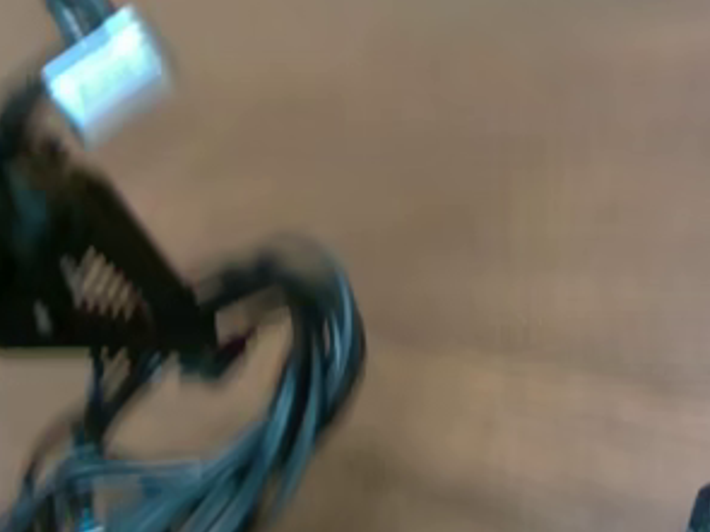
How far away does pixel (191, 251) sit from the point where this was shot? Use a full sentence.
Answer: The distance between the lens and pixel (191, 251) is 24.6 inches.
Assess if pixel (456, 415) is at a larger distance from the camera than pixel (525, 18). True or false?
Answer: False.
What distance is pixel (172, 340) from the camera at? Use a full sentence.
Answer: The depth at pixel (172, 340) is 11.7 inches.
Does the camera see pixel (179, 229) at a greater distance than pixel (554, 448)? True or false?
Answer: True.
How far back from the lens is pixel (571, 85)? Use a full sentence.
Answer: The range from the camera to pixel (571, 85) is 23.1 inches.
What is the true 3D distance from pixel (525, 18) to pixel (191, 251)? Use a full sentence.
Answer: Measured in 3D, the distance from pixel (525, 18) to pixel (191, 251) is 14.1 inches.
